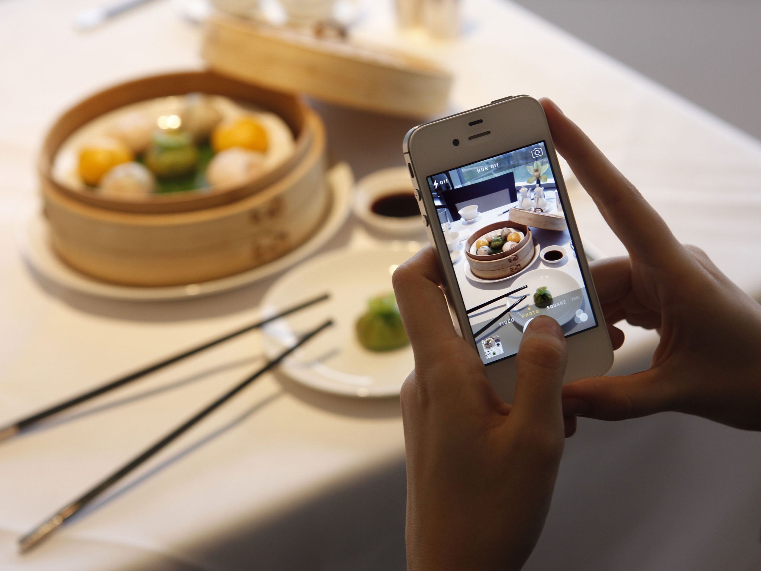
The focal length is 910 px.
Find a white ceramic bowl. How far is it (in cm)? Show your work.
Position in the image: (383, 189)
Edges: (370, 173), (406, 236)
Size in pixels = √((406 - 370)² + (236 - 173)²) = 73 px
Actual size ≈ 5.0 cm
Distance from the camera = focal length × actual size / size in pixels = 910 × 5.0 / 73 = 62.3 cm
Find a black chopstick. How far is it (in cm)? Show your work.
Position in the image: (153, 449)
Edges: (20, 547), (331, 321)
Size in pixels = √((331 - 20)² + (547 - 321)²) = 384 px
Actual size ≈ 19.4 cm
Distance from the camera = focal length × actual size / size in pixels = 910 × 19.4 / 384 = 46.0 cm
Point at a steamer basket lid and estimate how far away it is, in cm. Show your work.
Position in the image: (325, 67)
Edges: (204, 39), (448, 97)
Size in pixels = √((448 - 204)² + (97 - 39)²) = 251 px
Actual size ≈ 17.9 cm
Distance from the camera = focal length × actual size / size in pixels = 910 × 17.9 / 251 = 64.9 cm
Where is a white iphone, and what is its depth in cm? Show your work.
Position in the image: (506, 234)
Edges: (463, 113), (565, 381)
Size in pixels = √((565 - 463)² + (381 - 113)²) = 287 px
Actual size ≈ 13.2 cm
Distance from the camera = focal length × actual size / size in pixels = 910 × 13.2 / 287 = 41.9 cm
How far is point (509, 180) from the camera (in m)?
0.42
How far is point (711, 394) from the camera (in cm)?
42.8
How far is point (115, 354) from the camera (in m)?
0.55
